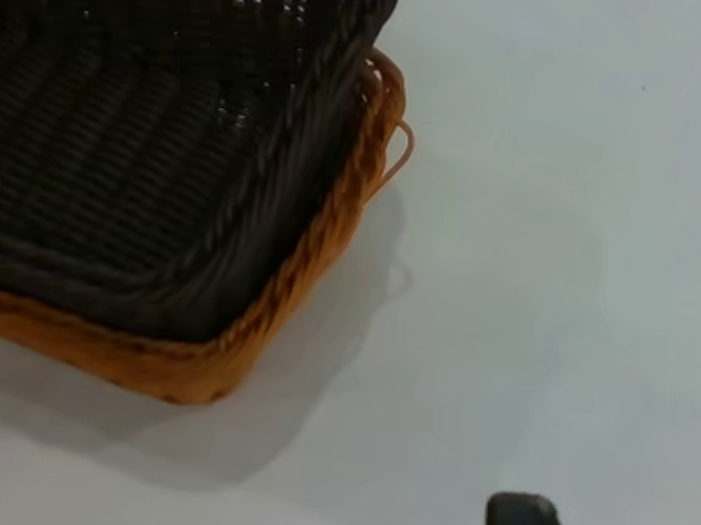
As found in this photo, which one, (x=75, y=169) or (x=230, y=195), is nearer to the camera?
(x=230, y=195)

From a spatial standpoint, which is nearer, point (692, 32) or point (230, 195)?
point (230, 195)

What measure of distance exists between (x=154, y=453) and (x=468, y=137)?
24.8 cm

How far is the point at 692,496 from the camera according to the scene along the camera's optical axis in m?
0.509

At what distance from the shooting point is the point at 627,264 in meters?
0.583

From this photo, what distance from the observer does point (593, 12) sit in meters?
0.698

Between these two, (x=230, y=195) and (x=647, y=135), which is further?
(x=647, y=135)

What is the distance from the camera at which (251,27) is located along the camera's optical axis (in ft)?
1.879

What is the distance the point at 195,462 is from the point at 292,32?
212 millimetres

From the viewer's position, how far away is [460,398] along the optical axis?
21.19 inches

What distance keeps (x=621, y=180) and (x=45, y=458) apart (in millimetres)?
329

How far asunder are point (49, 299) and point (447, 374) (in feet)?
0.623

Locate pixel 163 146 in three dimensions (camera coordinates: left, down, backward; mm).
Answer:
(96, -60, -594)

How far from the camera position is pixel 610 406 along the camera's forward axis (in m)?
0.535

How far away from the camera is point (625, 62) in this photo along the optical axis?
0.671 metres

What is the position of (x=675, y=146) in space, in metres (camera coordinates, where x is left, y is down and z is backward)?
(-0.182, -0.065, -0.631)

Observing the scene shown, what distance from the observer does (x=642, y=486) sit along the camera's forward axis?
1.679 feet

